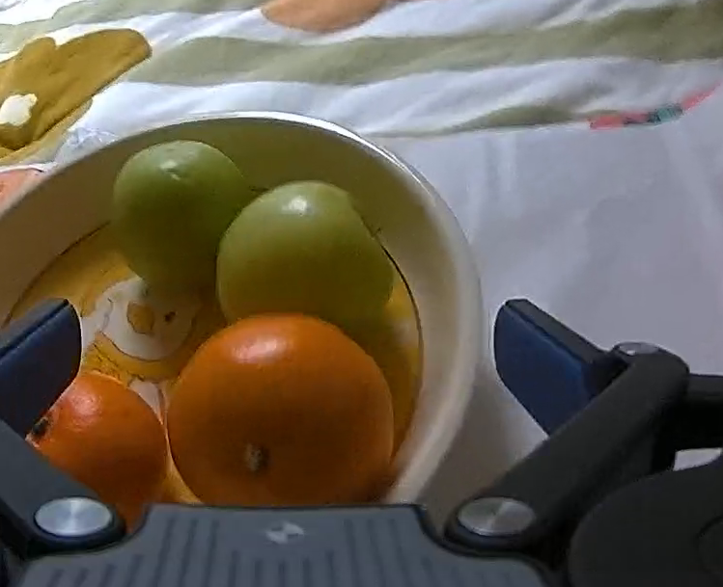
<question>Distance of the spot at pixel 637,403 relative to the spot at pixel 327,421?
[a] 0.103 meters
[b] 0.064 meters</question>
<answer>a</answer>
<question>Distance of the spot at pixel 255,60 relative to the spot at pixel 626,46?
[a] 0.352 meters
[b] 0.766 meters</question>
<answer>a</answer>
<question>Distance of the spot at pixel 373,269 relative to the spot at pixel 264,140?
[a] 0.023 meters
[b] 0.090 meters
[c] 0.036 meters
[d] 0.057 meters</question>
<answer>b</answer>
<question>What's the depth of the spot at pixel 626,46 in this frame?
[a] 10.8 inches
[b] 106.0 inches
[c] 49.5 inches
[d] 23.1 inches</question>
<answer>d</answer>
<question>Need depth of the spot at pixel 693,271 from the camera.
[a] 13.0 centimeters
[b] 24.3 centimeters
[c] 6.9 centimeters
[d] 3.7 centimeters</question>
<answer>b</answer>
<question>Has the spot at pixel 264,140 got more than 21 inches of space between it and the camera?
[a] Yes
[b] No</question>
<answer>b</answer>
